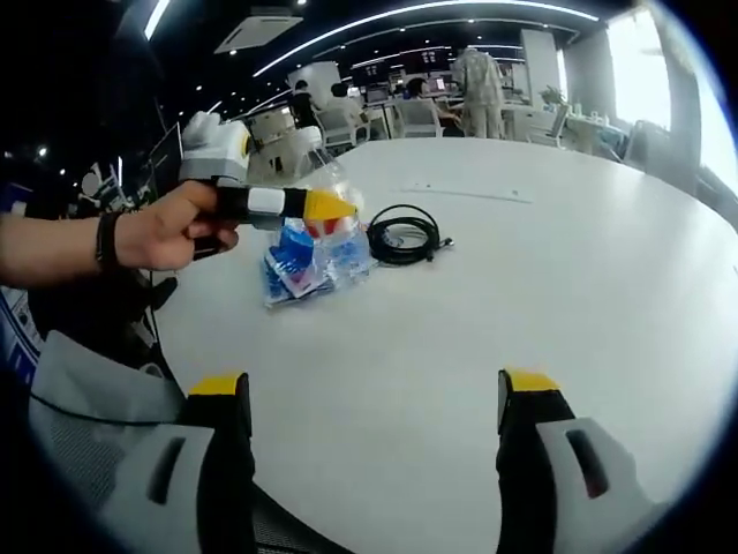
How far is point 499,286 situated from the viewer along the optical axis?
10.34 inches

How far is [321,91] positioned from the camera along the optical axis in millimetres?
2649

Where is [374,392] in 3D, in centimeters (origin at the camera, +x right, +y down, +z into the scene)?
(0.1, 11.0, 20.3)

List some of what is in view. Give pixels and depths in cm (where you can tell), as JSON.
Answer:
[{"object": "packet", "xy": [293, 264], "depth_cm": 34.0}, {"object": "cable", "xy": [404, 230]}]

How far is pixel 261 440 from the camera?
0.580ft

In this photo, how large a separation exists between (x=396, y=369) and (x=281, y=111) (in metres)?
5.687

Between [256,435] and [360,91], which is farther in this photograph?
[360,91]

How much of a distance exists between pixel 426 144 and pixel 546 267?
0.777 m

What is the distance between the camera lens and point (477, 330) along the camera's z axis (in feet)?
0.746

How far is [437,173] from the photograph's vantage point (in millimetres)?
575

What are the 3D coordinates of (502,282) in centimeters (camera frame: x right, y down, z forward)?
(15.7, 1.2, 26.7)

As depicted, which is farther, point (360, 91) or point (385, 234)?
point (360, 91)

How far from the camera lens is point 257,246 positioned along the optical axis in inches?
18.96

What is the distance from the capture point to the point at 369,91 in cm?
289.1

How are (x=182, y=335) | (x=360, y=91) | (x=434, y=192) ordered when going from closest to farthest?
(x=182, y=335), (x=434, y=192), (x=360, y=91)

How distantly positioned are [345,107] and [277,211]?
2.982m

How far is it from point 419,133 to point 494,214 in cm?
232.4

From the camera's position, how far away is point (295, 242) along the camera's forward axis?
344mm
